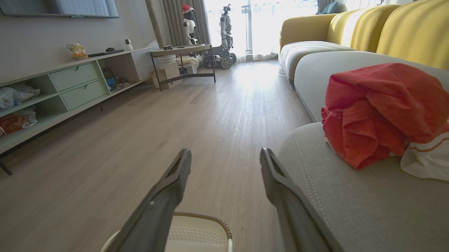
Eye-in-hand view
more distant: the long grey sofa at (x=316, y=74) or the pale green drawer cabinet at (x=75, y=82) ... pale green drawer cabinet
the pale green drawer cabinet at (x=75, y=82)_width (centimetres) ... 14.2
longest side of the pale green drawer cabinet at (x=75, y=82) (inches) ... 13.5
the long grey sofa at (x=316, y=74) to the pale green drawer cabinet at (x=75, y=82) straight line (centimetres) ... 180.2
